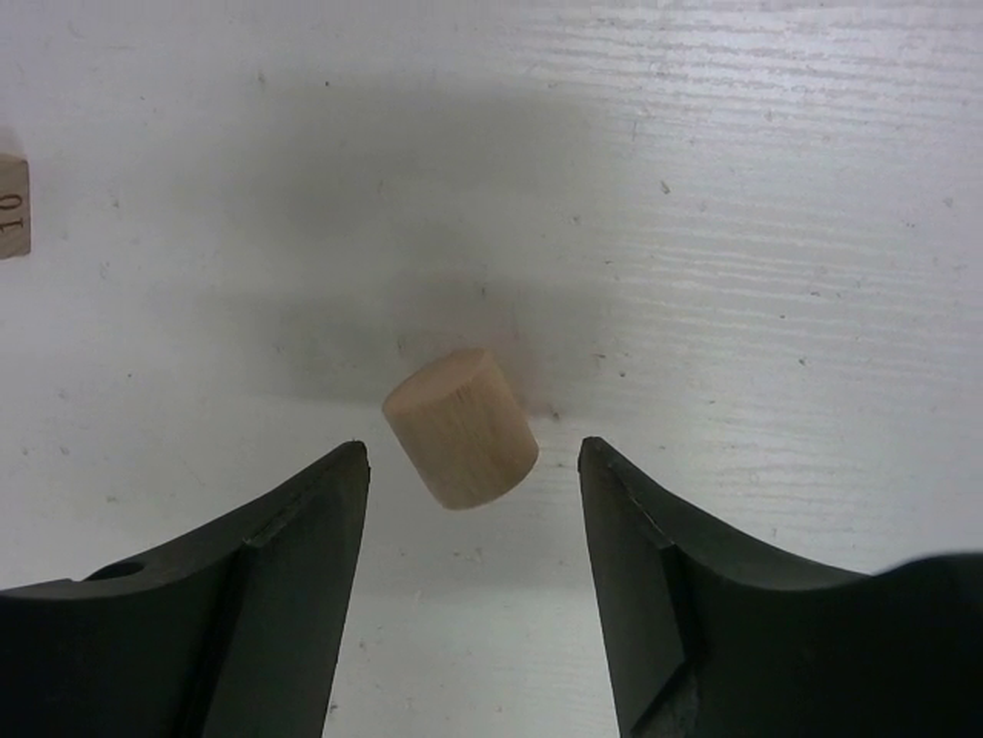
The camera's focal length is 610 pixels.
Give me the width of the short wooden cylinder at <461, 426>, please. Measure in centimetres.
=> The width across the short wooden cylinder at <461, 426> works out to 3.1 centimetres.
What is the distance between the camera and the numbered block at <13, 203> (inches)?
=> The numbered block at <13, 203> lies at roughly 5.9 inches from the camera.
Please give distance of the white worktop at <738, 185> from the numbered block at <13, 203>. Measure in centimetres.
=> Measured in 3D, the distance from the white worktop at <738, 185> to the numbered block at <13, 203> is 17.5 centimetres.
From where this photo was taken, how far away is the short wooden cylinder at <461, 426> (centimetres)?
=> Seen from the camera, the short wooden cylinder at <461, 426> lies at a depth of 14.4 centimetres.
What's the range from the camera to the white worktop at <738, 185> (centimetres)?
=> The camera sees the white worktop at <738, 185> at a depth of 13.8 centimetres.
